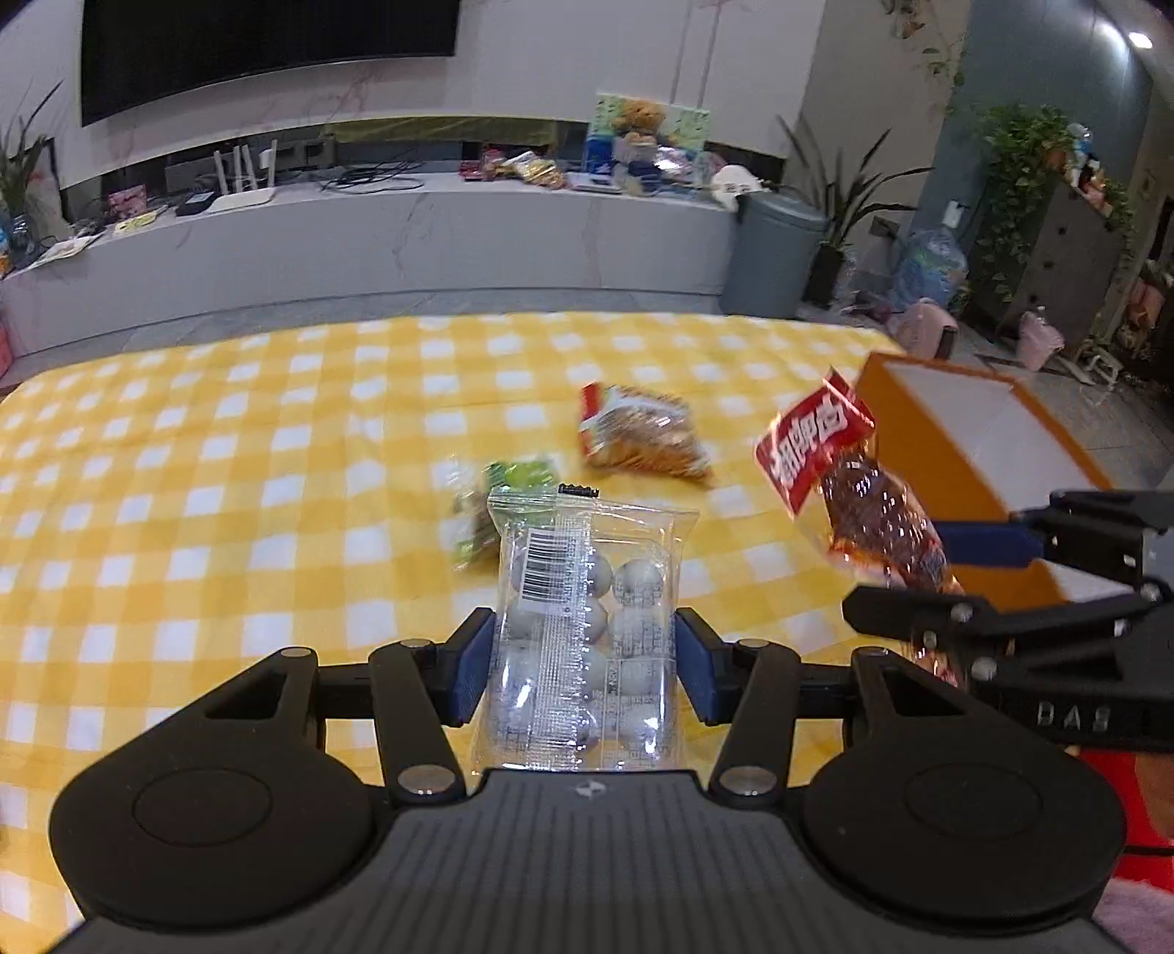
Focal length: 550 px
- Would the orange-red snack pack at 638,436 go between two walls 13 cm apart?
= Yes.
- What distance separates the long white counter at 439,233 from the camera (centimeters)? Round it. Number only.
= 134
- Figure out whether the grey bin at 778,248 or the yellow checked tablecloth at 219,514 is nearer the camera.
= yellow checked tablecloth
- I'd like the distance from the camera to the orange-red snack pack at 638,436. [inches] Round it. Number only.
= 14
